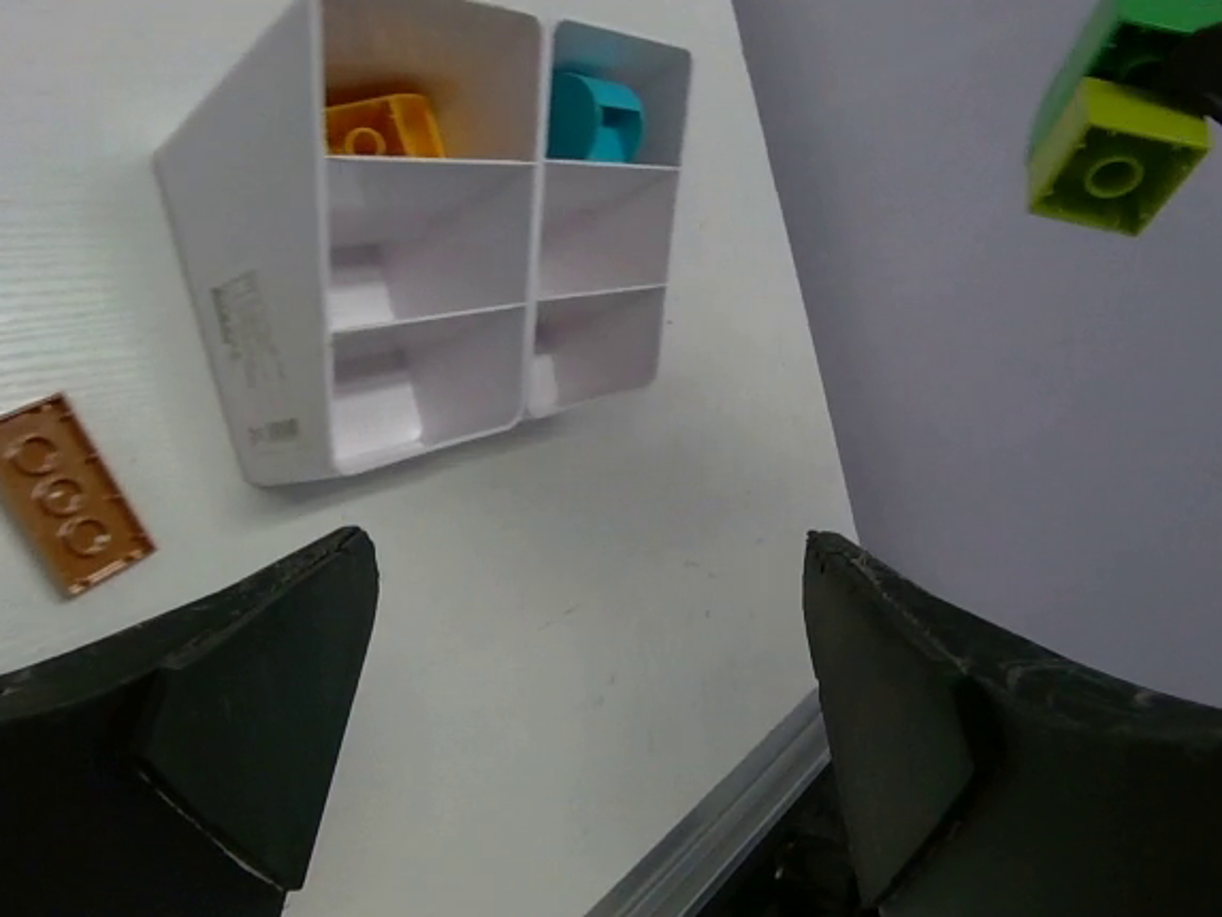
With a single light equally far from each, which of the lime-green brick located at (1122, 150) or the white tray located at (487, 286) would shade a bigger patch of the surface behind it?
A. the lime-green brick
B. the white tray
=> B
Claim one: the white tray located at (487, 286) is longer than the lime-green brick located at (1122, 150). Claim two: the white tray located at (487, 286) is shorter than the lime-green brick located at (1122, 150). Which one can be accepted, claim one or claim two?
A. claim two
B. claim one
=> B
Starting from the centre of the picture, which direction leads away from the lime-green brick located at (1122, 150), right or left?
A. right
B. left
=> B
